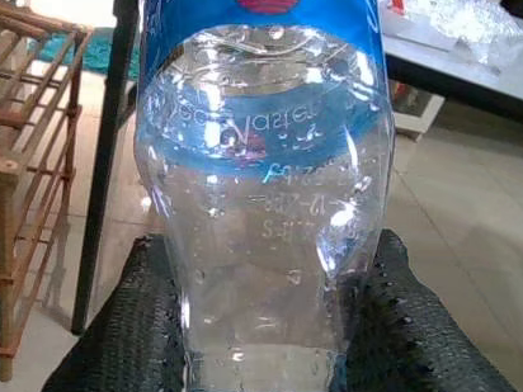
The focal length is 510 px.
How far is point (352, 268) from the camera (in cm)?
8.0
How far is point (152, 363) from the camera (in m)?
0.06
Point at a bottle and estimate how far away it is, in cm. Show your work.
Pixel: (265, 136)
Edge pixels: (165, 223), (381, 223)
Apparent span = 381 − 165 = 216 px
Real span ≈ 3.6 cm
Depth = focal length × real span / apparent span = 510 × 3.6 / 216 = 8.5 cm
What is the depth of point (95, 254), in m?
0.87
